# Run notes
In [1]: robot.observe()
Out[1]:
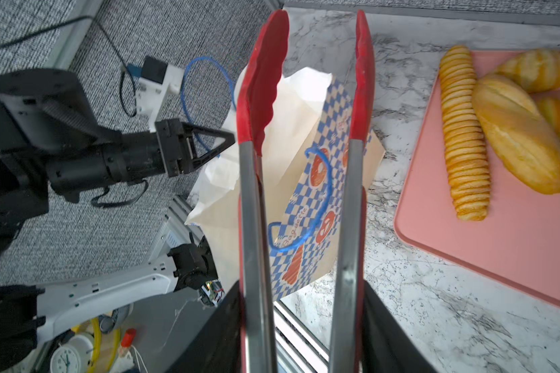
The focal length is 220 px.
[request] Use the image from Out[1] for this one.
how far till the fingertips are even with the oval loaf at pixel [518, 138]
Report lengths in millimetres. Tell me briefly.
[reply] Something like 245 mm.
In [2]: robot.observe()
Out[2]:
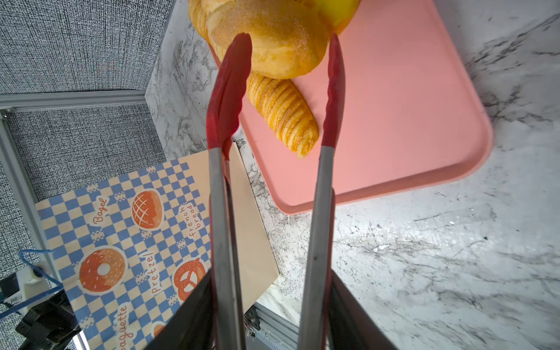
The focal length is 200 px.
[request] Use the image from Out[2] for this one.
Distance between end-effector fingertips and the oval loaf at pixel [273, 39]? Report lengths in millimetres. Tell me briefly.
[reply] 176 mm.
